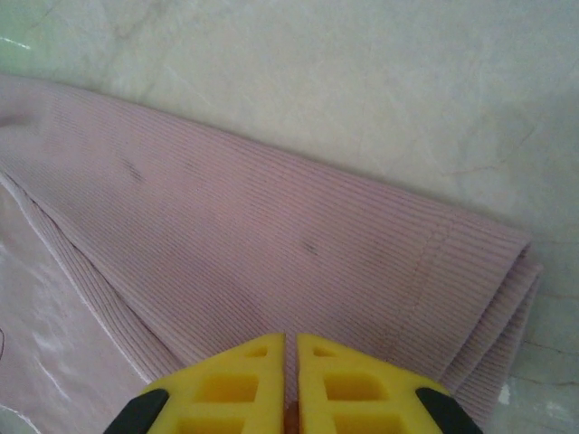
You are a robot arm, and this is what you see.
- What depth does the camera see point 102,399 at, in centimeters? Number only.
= 23.3
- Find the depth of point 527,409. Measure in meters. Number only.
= 0.090
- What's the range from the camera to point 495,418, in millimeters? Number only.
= 96
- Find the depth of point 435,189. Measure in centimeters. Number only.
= 9.5
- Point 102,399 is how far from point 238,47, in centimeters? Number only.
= 23.4
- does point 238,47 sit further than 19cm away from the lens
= no
